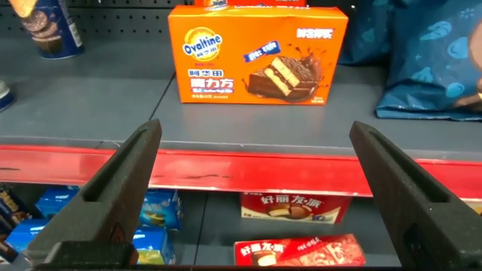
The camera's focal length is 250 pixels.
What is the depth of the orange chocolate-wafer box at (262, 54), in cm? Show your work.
Physical size: about 18.3 cm
Edge pixels: (173, 53), (337, 56)
Apparent size = sqrt((337 - 173)^2 + (56 - 53)^2) = 164 px
Depth = focal length * physical size / apparent size = 250 * 18.3 / 164 = 27.9 cm
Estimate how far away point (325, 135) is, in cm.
26.8
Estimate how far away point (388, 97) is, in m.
0.292
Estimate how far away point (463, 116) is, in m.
0.280
